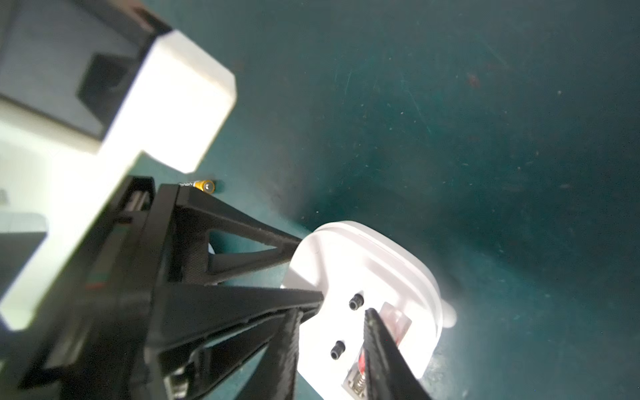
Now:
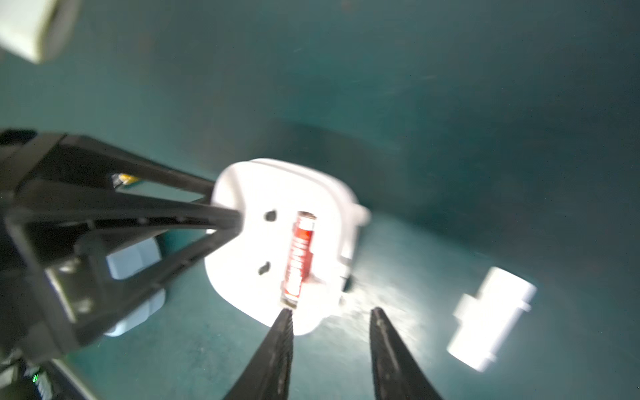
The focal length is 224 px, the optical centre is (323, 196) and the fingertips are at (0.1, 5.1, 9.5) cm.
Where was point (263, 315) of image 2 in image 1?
[330, 397]
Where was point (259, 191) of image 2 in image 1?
[344, 270]
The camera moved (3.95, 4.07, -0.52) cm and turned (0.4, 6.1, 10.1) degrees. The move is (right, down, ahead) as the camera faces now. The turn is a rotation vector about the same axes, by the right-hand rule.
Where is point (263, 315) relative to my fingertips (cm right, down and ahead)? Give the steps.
Same point in image 1: (330, 397)
Lens distortion: small
Corrected for the turn = (330, 397) rotated by (-0.4, -6.1, -10.1) degrees = (342, 396)
Disparity in y = 396 − 315 = 81 px
Pixels from centre = 396 − 196 = 200 px
Depth = (focal length × move down − pixels from centre × move ahead) ÷ disparity = (224 × 4.07 − 200 × (-0.52)) ÷ 81 = (911.68 − (-104)) ÷ 81 = 1015.68 ÷ 81 = 12.5 cm
Right of the camera ≈ -3.4 cm
Down from the camera ≈ 6.2 cm
Offset = (right, down, depth) − fingertips = (-3.4, 6.2, 12.5) − (0.1, 5.1, 9.5) = (-3.5, 1.1, 3.0) cm
Is that point where the fingertips would close? no
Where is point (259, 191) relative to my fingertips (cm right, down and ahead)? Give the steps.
Same point in image 1: (344, 270)
Lens distortion: small
Corrected for the turn = (344, 270) rotated by (-0.4, -6.1, -10.1) degrees = (333, 268)
Disparity in y = 268 − 191 = 77 px
Pixels from centre = 268 − 196 = 72 px
Depth = (focal length × move down − pixels from centre × move ahead) ÷ disparity = (224 × 4.07 − 72 × (-0.52)) ÷ 77 = (911.68 − (-37.44)) ÷ 77 = 949.12 ÷ 77 = 12.3 cm
Right of the camera = (x − centre x) × depth ÷ focal length = (259 − 323) × 12.3 ÷ 224 = -3.5 cm
Down from the camera = (y − centre y) × depth ÷ focal length = (191 − 196) × 12.3 ÷ 224 = -0.3 cm
Offset = (right, down, depth) − fingertips = (-3.5, -0.3, 12.3) − (0.1, 5.1, 9.5) = (-3.6, -5.4, 2.8) cm
Is that point where the fingertips would close? no
